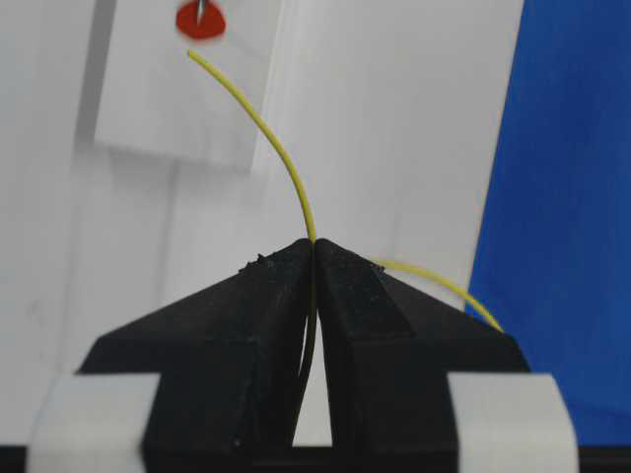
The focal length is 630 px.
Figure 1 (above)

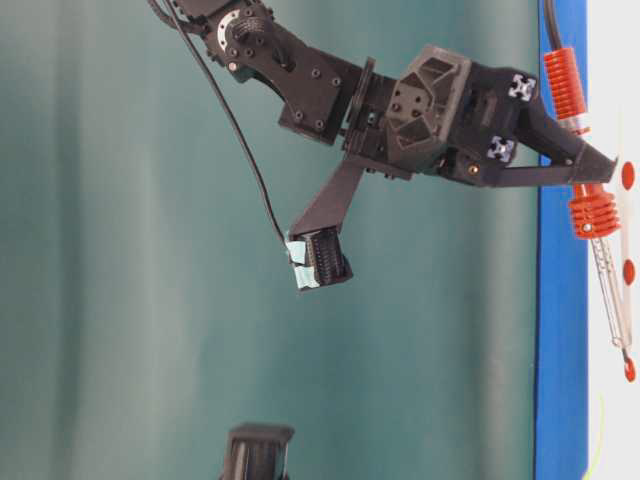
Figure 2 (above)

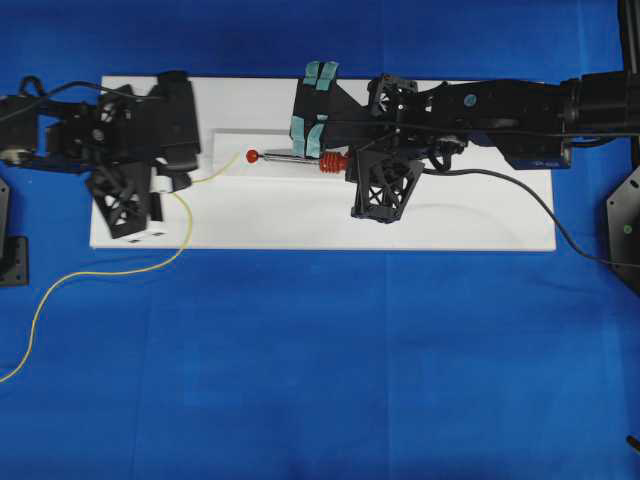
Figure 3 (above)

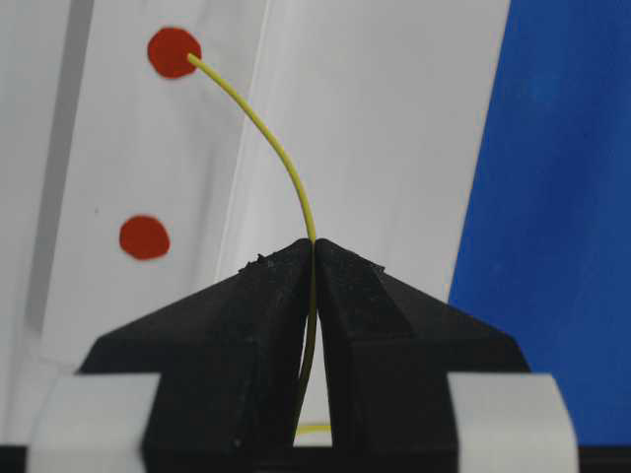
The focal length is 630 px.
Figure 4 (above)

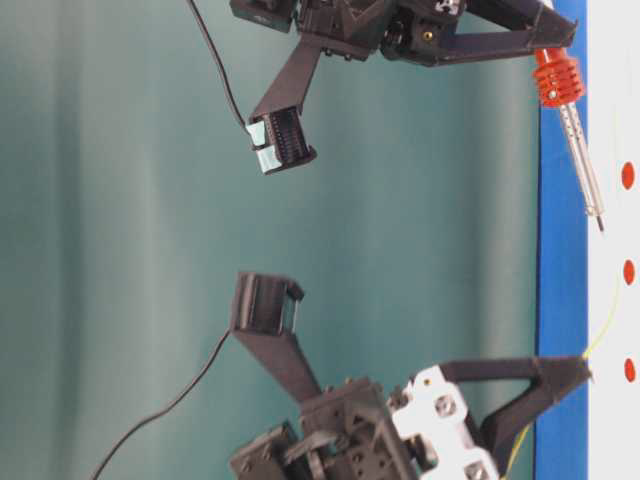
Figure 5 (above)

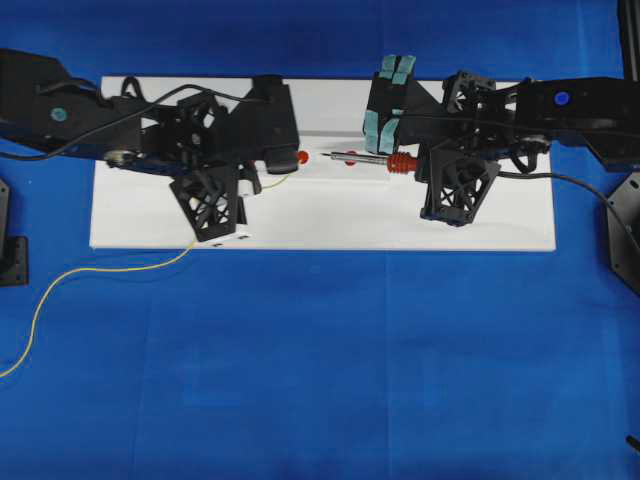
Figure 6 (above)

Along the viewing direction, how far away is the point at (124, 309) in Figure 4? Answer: 216 mm
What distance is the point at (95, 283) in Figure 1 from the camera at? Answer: 238 mm
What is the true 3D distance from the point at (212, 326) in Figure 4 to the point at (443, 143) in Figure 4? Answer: 174 mm
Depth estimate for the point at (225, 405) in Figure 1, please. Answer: 66 mm
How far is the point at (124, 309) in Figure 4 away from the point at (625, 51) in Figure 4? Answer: 210 mm
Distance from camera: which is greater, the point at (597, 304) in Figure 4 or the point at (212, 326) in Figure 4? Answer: the point at (597, 304) in Figure 4
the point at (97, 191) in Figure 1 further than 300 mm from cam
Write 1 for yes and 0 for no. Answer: 0
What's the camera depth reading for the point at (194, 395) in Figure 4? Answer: 68 mm
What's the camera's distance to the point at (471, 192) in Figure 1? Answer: 244 mm
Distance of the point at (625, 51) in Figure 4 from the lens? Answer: 239 mm
